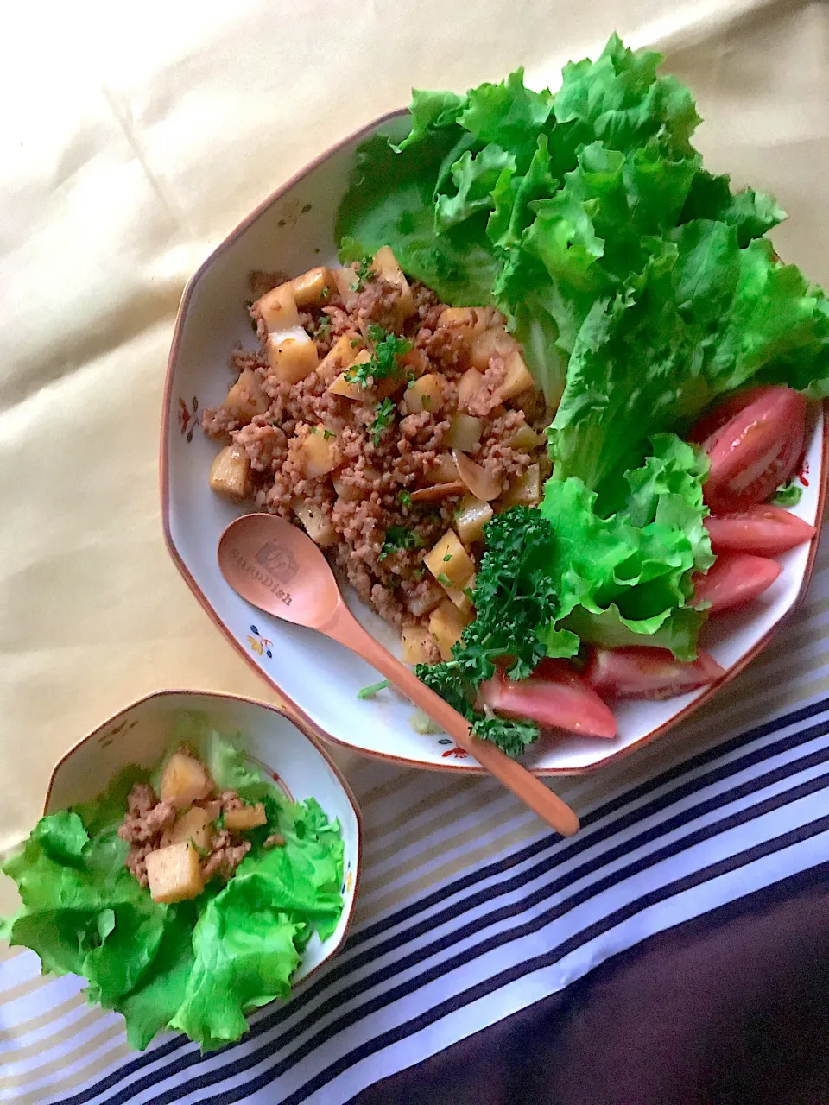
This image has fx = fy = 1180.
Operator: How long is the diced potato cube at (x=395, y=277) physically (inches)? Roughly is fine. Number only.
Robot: 1
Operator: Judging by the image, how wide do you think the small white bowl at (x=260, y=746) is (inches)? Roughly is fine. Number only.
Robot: 4
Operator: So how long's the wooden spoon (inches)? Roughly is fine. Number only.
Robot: 7
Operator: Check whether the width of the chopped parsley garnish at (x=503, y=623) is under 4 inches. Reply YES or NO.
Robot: YES
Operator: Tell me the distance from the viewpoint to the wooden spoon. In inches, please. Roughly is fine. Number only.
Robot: 18
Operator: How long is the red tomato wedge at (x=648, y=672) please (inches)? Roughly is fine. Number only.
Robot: 2
